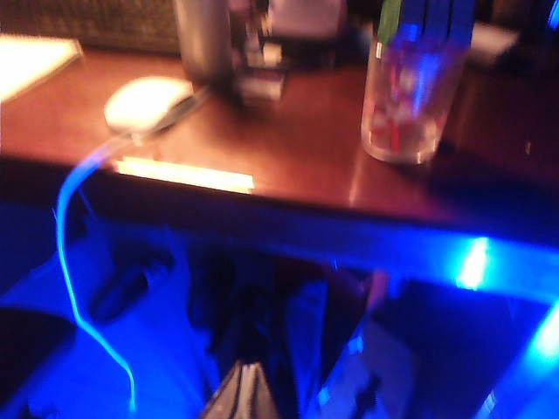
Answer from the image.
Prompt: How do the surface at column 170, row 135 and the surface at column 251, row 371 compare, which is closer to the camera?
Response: the surface at column 251, row 371

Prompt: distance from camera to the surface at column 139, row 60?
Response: 55.9 cm

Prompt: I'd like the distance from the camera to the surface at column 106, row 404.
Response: 97.6 cm

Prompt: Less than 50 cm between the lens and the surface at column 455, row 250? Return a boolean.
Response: true

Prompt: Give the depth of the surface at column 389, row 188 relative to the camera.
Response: 33.7 cm

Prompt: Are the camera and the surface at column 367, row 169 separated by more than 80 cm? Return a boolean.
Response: false

